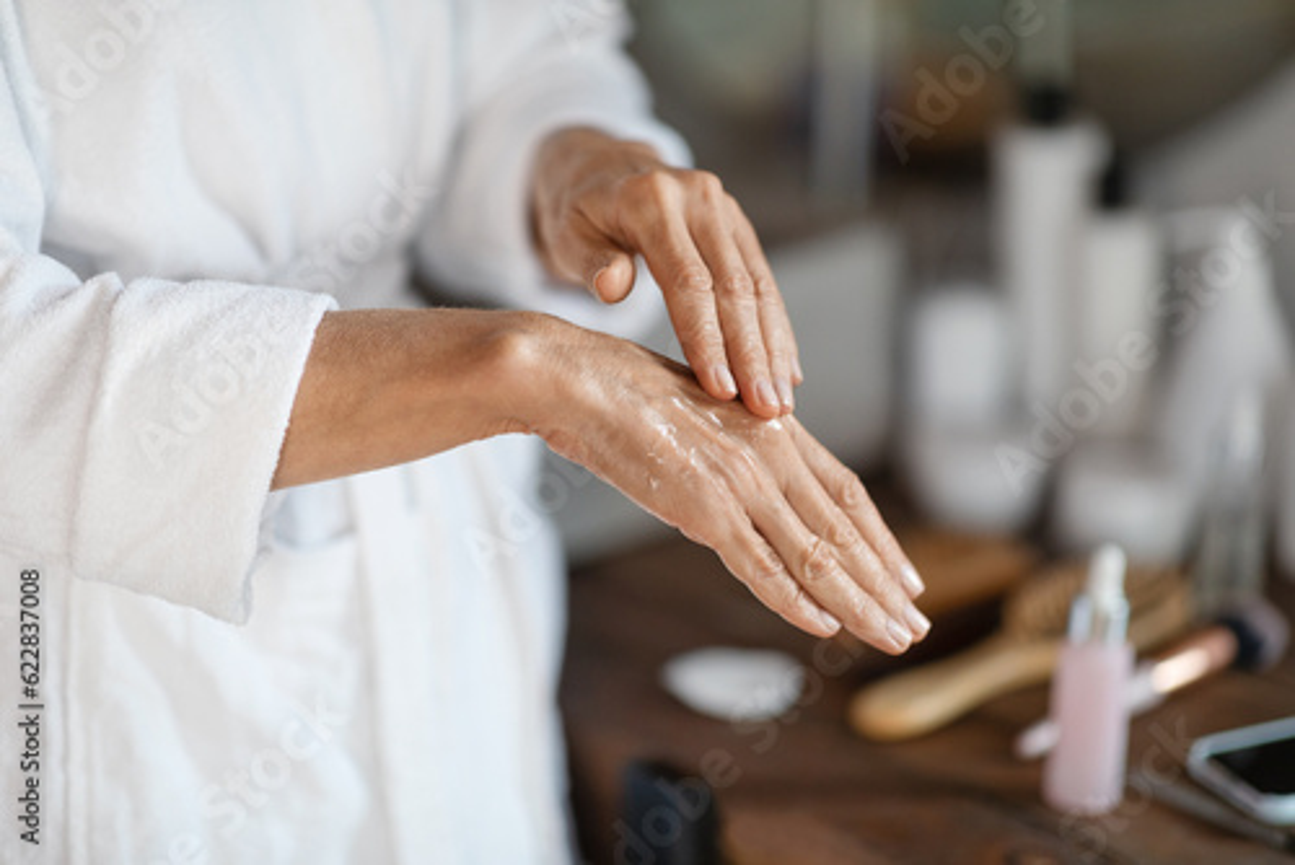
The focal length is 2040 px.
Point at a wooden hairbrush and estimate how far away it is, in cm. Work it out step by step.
Position in the image: (1013, 651)
Opposite edges: (850, 723), (1182, 578)
Span in the image = sqrt((1182 - 850)^2 + (723 - 578)^2) = 362 px
Actual span: about 18.0 cm
Depth = focal length * actual span / span in the image = 2040 * 18.0 / 362 = 101.4 cm
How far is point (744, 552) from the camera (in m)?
0.73
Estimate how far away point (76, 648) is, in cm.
80.2
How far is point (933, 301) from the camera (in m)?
1.24
